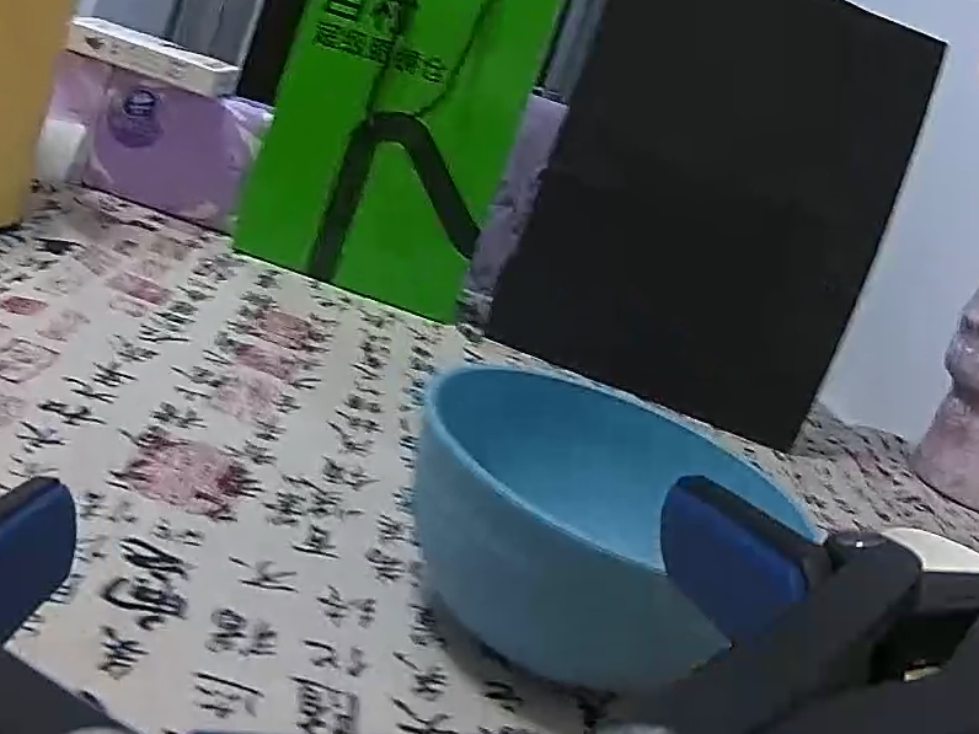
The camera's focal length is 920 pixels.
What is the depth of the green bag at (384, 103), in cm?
68.3
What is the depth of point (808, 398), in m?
0.646
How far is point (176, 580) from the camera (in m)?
0.284
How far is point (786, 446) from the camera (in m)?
0.654
